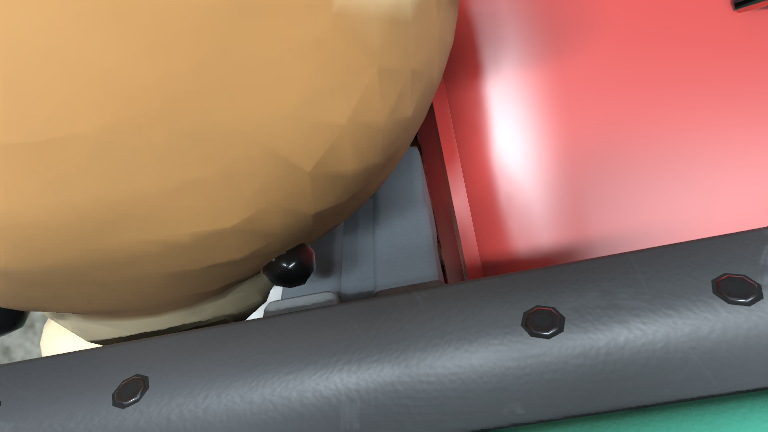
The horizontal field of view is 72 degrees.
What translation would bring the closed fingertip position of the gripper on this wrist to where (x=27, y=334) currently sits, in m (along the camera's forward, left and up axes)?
(1.144, 0.868, -0.314)

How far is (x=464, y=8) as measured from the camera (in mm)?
114

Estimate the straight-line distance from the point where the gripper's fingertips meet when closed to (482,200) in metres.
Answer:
0.048

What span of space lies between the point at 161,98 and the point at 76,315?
0.149 feet

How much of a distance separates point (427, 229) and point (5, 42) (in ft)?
0.221

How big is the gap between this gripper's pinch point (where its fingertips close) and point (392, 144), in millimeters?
81

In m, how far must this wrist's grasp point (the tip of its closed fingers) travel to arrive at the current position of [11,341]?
1.496

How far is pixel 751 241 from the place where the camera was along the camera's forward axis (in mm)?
62

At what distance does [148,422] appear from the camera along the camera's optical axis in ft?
0.200

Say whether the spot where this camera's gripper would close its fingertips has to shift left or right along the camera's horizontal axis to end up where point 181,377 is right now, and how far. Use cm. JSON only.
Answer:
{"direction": "left", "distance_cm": 2.1}

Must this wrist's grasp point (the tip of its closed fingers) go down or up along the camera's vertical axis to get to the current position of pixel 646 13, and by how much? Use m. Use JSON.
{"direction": "up", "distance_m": 0.020}

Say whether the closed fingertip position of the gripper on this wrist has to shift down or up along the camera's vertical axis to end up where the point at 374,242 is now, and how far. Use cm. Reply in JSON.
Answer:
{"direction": "down", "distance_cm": 2.9}

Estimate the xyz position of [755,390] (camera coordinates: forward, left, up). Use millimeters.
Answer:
(51, -35, -17)

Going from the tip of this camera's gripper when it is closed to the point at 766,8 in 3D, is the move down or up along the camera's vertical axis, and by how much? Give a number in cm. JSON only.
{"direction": "up", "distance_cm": 2.1}

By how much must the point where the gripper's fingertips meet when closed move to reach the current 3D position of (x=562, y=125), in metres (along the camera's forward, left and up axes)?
(-0.036, -0.043, -0.004)

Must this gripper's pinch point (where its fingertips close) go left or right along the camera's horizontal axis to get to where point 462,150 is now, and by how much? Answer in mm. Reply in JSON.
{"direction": "right", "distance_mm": 22}

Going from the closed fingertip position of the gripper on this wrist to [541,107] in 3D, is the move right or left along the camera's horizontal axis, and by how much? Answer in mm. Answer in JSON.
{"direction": "right", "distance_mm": 38}

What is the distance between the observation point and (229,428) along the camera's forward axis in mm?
58

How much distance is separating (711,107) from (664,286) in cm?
7.6

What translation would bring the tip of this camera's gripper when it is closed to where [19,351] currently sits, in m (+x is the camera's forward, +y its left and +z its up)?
(1.144, 0.887, -0.355)
